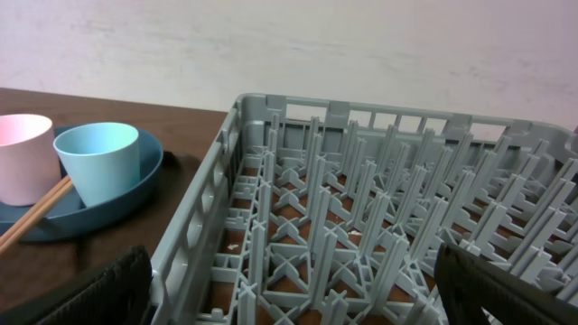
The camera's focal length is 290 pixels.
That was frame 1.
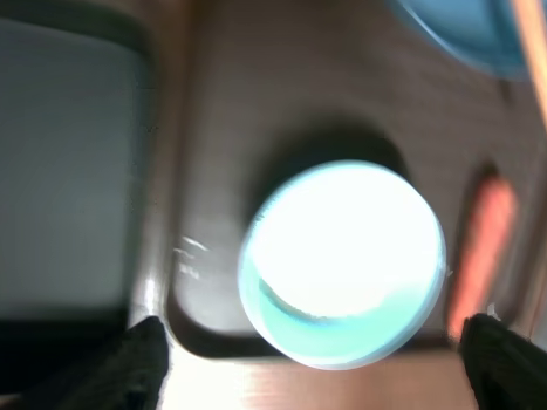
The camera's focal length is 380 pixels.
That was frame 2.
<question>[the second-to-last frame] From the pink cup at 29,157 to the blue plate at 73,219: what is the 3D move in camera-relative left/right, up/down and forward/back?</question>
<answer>Right: 6.2 centimeters, down: 5.7 centimeters, back: 2.4 centimeters.</answer>
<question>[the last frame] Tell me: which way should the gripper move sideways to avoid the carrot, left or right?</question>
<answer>Left.</answer>
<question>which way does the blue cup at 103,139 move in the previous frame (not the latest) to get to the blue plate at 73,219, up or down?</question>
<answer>Down.</answer>
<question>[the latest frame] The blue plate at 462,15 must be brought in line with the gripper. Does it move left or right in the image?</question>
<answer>Left.</answer>
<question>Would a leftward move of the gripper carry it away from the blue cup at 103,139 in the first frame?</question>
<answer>No.</answer>
